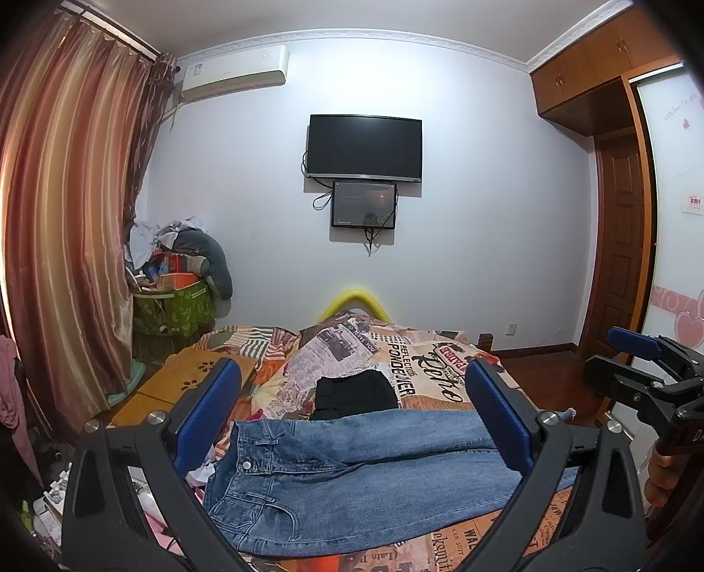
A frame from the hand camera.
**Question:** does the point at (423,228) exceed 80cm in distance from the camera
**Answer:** Yes

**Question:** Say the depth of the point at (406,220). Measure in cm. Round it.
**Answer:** Somewhere near 169cm.

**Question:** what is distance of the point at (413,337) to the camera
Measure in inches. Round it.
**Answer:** It's 39in away.

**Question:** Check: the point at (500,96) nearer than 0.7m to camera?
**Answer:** No

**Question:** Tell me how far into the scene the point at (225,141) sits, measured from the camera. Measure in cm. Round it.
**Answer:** I'd estimate 156cm.

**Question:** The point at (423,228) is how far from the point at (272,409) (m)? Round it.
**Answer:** That's roughly 1.45m.

